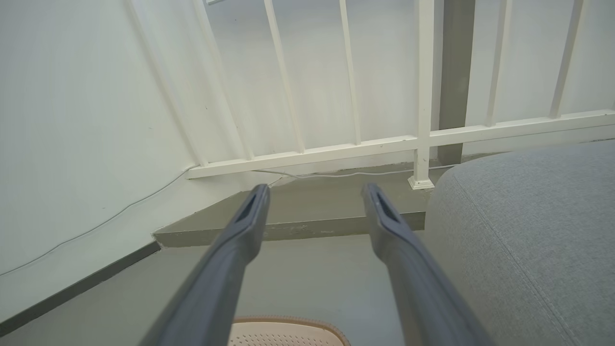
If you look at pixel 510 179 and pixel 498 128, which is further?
pixel 498 128

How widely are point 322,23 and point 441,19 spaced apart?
0.41 metres

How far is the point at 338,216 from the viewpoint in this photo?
0.76 meters

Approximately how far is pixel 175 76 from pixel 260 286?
29.13 inches

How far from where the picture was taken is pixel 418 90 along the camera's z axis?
67.7cm

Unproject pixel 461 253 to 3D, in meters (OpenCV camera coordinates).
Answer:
(0.223, 0.120, 0.339)

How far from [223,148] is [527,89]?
3.511 ft

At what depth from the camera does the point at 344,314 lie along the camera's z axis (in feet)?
1.80

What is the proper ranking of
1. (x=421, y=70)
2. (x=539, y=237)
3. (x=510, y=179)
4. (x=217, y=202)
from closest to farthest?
(x=539, y=237), (x=510, y=179), (x=421, y=70), (x=217, y=202)

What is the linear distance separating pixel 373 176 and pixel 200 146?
67.2 centimetres

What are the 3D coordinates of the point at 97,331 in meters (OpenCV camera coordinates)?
(-0.603, 0.457, 0.633)

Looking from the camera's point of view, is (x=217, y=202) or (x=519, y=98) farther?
(x=217, y=202)

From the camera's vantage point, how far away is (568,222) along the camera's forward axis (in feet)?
0.82

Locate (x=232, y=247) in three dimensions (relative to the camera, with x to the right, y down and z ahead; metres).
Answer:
(-0.024, 0.024, 0.075)

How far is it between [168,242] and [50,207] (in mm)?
371

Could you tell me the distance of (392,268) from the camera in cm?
7.6

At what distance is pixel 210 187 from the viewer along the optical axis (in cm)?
97.4

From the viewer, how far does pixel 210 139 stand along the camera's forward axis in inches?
36.33

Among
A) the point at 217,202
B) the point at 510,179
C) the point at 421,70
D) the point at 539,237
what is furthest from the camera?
the point at 217,202

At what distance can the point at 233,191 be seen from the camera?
3.431ft

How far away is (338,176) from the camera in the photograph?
92.2 cm

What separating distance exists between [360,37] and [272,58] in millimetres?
338

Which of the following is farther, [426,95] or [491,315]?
[426,95]
